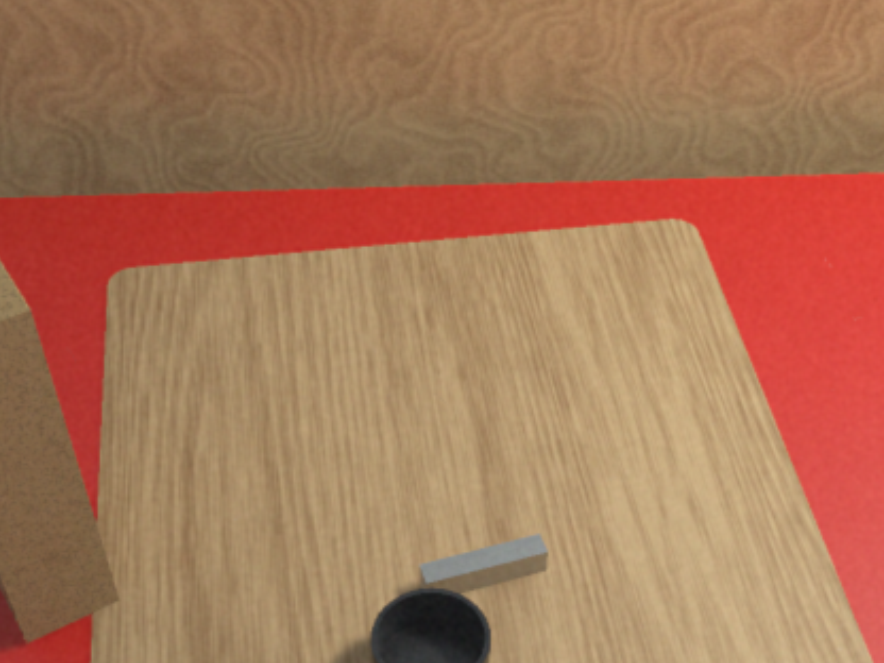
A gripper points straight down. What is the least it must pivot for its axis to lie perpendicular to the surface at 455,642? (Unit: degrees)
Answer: 1
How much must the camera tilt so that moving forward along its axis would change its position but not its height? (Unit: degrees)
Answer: 43
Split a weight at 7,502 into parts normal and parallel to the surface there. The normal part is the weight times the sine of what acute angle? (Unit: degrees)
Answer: 0
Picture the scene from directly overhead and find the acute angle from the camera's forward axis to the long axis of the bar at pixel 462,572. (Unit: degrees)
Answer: 73
